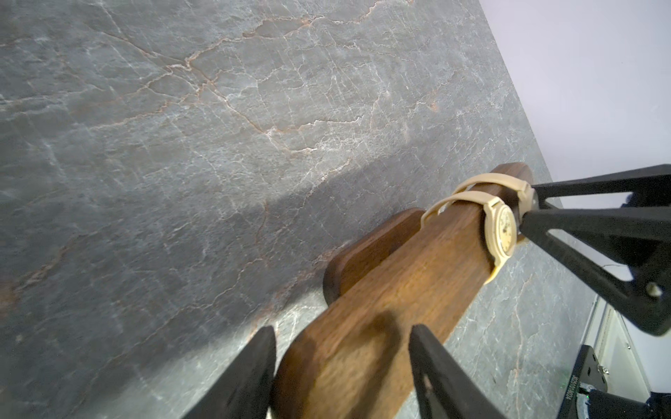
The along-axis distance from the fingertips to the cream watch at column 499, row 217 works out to 51 millimetres.
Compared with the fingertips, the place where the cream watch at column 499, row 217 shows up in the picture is higher.
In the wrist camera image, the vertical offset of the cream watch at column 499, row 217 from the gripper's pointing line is 24 millimetres up.
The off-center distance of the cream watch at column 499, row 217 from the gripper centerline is 89 millimetres to the right.
